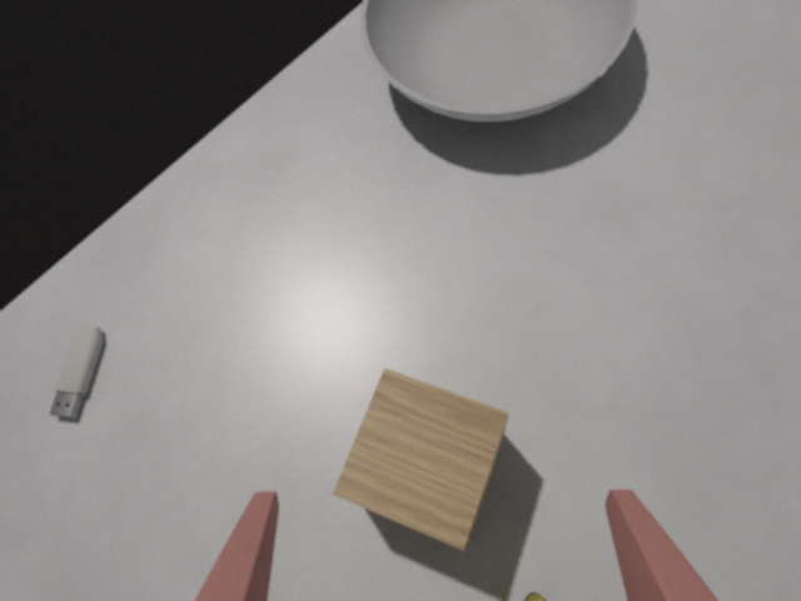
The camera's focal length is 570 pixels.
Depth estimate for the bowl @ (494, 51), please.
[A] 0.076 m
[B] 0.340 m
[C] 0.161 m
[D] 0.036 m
B
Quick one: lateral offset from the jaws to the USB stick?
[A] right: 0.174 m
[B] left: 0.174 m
B
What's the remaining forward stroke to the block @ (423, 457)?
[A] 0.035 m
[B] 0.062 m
B
